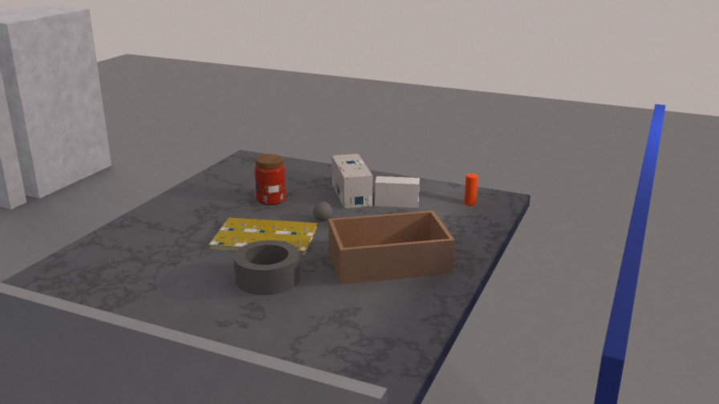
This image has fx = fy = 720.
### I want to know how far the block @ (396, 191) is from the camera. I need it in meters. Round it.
About 1.5 m.

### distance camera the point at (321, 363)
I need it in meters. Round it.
About 1.0 m.

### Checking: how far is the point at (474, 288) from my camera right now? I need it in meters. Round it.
About 1.2 m.

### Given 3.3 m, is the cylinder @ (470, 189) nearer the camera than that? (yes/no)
Yes.

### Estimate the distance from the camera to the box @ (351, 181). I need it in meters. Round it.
About 1.5 m.

